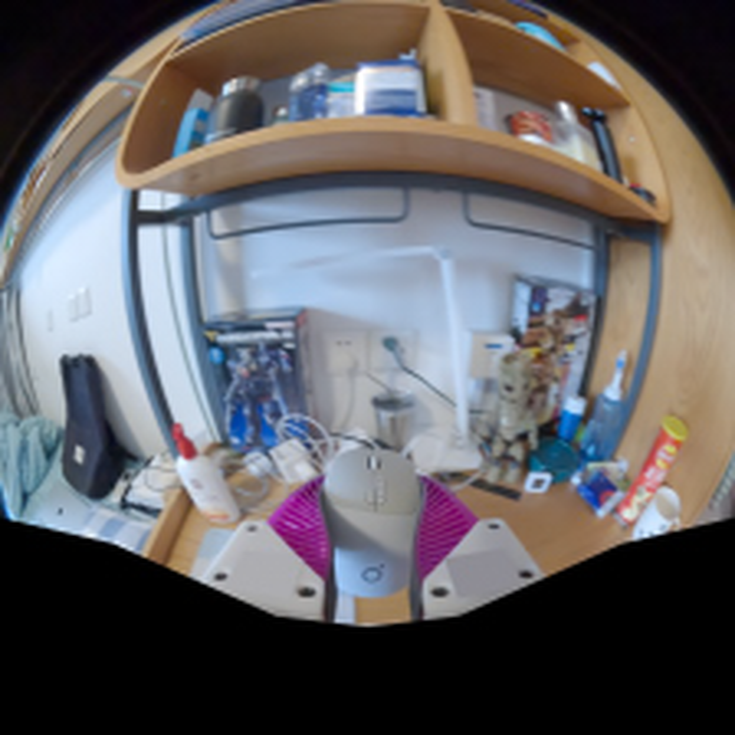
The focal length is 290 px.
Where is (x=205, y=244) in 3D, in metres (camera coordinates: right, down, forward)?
(-0.332, -0.249, 0.477)

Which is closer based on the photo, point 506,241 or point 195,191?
point 195,191

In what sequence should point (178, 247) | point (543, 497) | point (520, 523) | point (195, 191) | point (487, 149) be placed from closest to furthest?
point (487, 149)
point (195, 191)
point (520, 523)
point (543, 497)
point (178, 247)

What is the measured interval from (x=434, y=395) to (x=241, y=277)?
470mm

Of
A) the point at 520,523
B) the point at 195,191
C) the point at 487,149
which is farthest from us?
the point at 520,523

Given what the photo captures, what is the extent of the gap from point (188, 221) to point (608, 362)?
94.4cm

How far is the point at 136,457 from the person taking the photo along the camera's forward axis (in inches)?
28.28

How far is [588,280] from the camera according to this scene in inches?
19.46

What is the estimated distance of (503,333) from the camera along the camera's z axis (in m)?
0.525

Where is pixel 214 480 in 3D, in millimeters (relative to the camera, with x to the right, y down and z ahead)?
(-238, 177, 375)

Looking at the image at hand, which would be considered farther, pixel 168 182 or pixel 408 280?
pixel 408 280

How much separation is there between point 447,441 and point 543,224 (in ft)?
1.667

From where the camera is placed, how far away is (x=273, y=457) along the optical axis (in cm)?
51.8

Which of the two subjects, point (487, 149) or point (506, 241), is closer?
point (487, 149)

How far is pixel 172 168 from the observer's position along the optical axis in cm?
18.3

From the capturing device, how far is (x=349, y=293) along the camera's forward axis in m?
0.526

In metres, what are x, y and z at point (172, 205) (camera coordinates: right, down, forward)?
(-0.403, -0.332, 0.409)

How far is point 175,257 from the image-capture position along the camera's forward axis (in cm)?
47.8

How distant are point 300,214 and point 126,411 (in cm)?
78.9

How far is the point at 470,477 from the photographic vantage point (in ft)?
1.644

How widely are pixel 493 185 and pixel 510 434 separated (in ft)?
1.435

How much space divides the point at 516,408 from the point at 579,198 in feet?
1.300

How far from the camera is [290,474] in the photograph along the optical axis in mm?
505
